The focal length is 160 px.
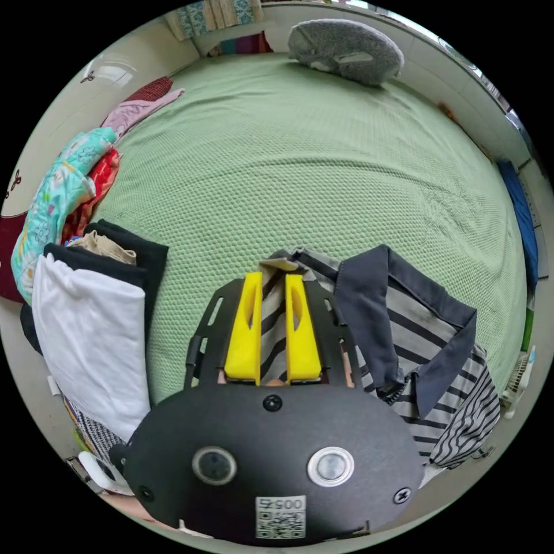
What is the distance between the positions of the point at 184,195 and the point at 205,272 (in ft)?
0.443

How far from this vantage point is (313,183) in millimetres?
198

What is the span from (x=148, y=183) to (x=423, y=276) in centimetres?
49.9

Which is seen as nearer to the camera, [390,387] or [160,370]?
[390,387]

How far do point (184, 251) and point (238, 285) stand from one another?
0.147 meters

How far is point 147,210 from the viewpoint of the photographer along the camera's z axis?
21.5 cm

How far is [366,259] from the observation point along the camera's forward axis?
6.66 inches

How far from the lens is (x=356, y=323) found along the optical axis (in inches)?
6.45

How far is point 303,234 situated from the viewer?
0.628 ft

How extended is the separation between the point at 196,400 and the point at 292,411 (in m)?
0.033

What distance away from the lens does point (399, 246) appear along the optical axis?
0.183 m

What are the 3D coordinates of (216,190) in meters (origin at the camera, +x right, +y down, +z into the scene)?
(-0.092, -0.131, 0.204)

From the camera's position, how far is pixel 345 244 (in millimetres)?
188

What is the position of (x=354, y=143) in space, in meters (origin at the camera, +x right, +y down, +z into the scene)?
(0.135, -0.246, 0.209)

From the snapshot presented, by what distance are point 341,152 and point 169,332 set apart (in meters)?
0.384

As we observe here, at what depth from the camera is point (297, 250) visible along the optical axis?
177 millimetres

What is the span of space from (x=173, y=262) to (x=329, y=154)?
0.285 metres

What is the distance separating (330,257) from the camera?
0.180m

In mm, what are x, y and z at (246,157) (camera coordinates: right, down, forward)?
(-52, -194, 208)

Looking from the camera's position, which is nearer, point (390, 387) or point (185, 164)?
point (390, 387)

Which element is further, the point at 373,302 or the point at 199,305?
the point at 199,305
